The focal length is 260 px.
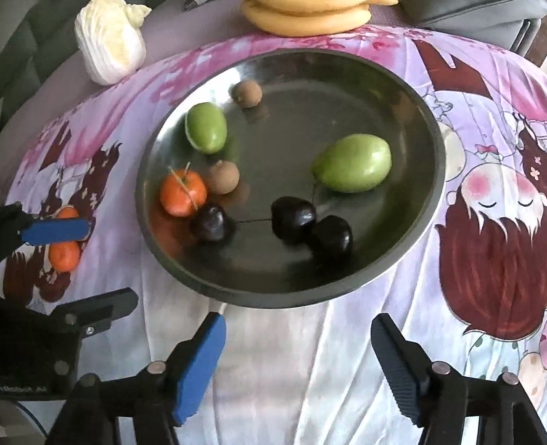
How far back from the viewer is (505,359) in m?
0.110

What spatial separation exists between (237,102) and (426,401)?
0.266 metres

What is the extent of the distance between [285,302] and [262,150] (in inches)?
5.24

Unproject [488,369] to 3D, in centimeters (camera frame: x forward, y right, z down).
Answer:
(11.2, 15.1, 10.1)

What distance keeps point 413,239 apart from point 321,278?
60 mm

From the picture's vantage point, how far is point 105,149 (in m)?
0.277

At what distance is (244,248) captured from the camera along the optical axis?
0.605ft

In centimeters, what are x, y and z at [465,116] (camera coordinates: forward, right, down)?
(18.6, 18.4, -11.1)

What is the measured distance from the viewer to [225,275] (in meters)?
0.168

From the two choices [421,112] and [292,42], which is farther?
[292,42]

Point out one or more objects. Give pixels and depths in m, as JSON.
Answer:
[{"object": "steel bowl", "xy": [426, 220], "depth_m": 0.131}]

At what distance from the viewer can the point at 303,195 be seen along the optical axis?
19.0 centimetres

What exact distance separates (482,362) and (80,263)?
0.381 metres

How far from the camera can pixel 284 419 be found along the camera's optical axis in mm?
133

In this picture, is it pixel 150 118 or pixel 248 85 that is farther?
pixel 150 118

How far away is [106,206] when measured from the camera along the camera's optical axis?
23.9 cm

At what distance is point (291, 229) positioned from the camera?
164mm

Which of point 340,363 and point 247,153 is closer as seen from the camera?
point 340,363
